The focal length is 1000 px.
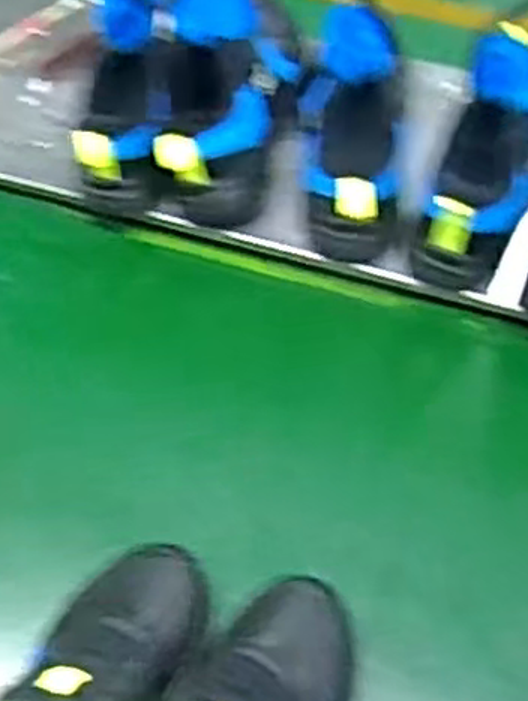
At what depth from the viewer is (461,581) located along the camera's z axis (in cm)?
70.2

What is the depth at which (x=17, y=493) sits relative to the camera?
0.751m

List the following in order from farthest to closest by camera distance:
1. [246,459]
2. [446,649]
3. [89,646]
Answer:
[246,459]
[446,649]
[89,646]

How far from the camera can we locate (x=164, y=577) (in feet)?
2.086

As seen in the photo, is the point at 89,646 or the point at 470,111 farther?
the point at 470,111

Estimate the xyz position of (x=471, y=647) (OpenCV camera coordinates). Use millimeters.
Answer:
(139, 201, 679)

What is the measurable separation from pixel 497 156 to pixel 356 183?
0.348 feet

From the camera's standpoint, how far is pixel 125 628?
611 mm

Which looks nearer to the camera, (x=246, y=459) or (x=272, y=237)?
(x=246, y=459)

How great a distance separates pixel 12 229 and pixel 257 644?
1.504 ft

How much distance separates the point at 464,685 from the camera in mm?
665

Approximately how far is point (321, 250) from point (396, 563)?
0.882ft

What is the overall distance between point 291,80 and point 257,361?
0.242 metres

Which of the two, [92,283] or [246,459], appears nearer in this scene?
[246,459]

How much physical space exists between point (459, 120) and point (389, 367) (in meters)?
0.193

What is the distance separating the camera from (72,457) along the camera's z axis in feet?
2.495

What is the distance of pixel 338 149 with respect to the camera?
0.785 meters

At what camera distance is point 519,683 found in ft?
2.173

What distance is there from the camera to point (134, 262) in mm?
877

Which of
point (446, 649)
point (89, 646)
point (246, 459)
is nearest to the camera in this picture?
point (89, 646)

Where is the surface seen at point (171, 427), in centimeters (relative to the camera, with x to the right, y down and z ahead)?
(-7.2, 6.0, 77.0)

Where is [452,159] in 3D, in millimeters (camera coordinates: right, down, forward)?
(141, -144, 778)

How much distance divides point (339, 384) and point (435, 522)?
128mm
